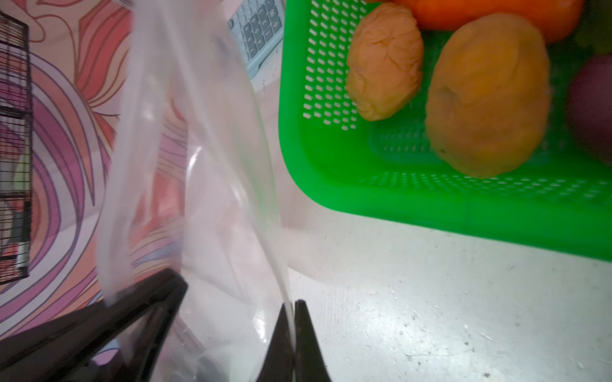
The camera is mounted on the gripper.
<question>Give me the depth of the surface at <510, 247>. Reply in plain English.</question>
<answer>The camera sees the surface at <510, 247> at a depth of 6.0 inches.</answer>
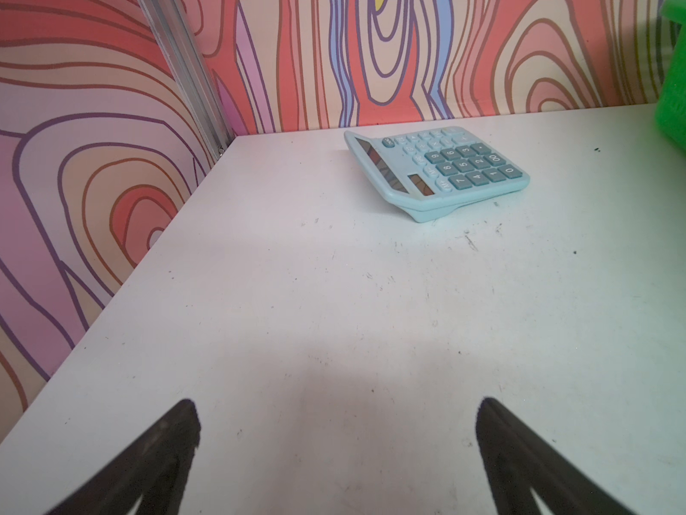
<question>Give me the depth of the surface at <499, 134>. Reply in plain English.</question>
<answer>The camera sees the surface at <499, 134> at a depth of 13.1 inches.</answer>
